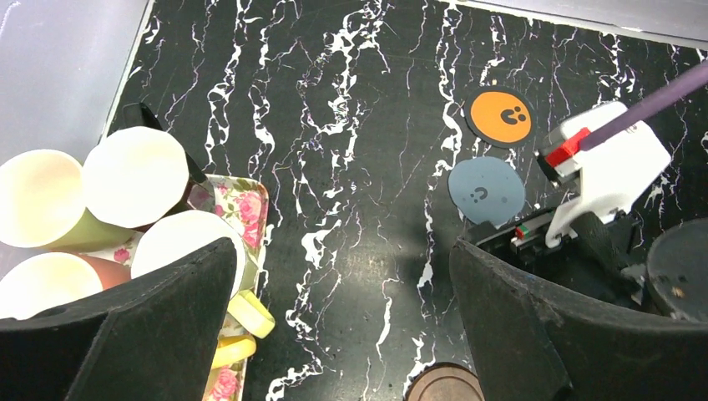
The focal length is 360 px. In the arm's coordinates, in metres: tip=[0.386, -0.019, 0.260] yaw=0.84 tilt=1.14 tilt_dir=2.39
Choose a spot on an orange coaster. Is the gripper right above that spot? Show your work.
Orange coaster: at (500, 119)
Going straight down, the gripper lands at: (331, 279)
Gap right in the picture: about 0.201 m
Gap up in the picture: about 0.191 m
Picture right, in the arm's axes = (cos(yaw), sin(yaw)) = (cos(0.84), sin(0.84)) = (0.667, 0.745)
Picture up, in the arm's axes = (-sin(yaw), cos(yaw)) = (-0.745, 0.667)
Move = gap right * picture right + gap up * picture up = 0.201 * (0.667, 0.745) + 0.191 * (-0.745, 0.667) = (-0.008, 0.277) m
Goal = tip + move = (0.386, -0.019) + (-0.008, 0.277) = (0.378, 0.258) m
Distance to move = sqrt((-0.008)^2 + 0.277^2) = 0.277 m
Lined up (within 0.02 m)? 0.277 >= 0.02, so no
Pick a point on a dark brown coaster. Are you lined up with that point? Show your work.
Dark brown coaster: at (446, 383)
Going straight down, the gripper lands at: (331, 279)
Gap right in the picture: about 0.115 m
Gap up in the picture: about -0.103 m
Picture right, in the arm's axes = (cos(yaw), sin(yaw)) = (cos(0.84), sin(0.84)) = (0.667, 0.745)
Picture up, in the arm's axes = (-sin(yaw), cos(yaw)) = (-0.745, 0.667)
Move = gap right * picture right + gap up * picture up = 0.115 * (0.667, 0.745) + (-0.103) * (-0.745, 0.667) = (0.153, 0.017) m
Goal = tip + move = (0.386, -0.019) + (0.153, 0.017) = (0.539, -0.002) m
Distance to move = sqrt(0.153^2 + 0.017^2) = 0.154 m
Lined up (within 0.02 m)? 0.154 >= 0.02, so no
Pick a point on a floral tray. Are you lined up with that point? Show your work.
Floral tray: at (240, 208)
Going straight down, the gripper lands at: (331, 279)
Gap right in the picture: about -0.102 m
Gap up in the picture: about 0.075 m
Picture right, in the arm's axes = (cos(yaw), sin(yaw)) = (cos(0.84), sin(0.84)) = (0.667, 0.745)
Picture up, in the arm's axes = (-sin(yaw), cos(yaw)) = (-0.745, 0.667)
Move = gap right * picture right + gap up * picture up = -0.102 * (0.667, 0.745) + 0.075 * (-0.745, 0.667) = (-0.124, -0.026) m
Goal = tip + move = (0.386, -0.019) + (-0.124, -0.026) = (0.262, -0.045) m
Distance to move = sqrt((-0.124)^2 + (-0.026)^2) = 0.127 m
Lined up (within 0.02 m)? 0.127 >= 0.02, so no
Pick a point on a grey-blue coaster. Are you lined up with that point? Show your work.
Grey-blue coaster: at (488, 192)
Going straight down, the gripper lands at: (331, 279)
Gap right in the picture: about 0.177 m
Gap up in the picture: about 0.099 m
Picture right, in the arm's axes = (cos(yaw), sin(yaw)) = (cos(0.84), sin(0.84)) = (0.667, 0.745)
Picture up, in the arm's axes = (-sin(yaw), cos(yaw)) = (-0.745, 0.667)
Move = gap right * picture right + gap up * picture up = 0.177 * (0.667, 0.745) + 0.099 * (-0.745, 0.667) = (0.044, 0.198) m
Goal = tip + move = (0.386, -0.019) + (0.044, 0.198) = (0.430, 0.179) m
Distance to move = sqrt(0.044^2 + 0.198^2) = 0.203 m
Lined up (within 0.02 m)? 0.203 >= 0.02, so no
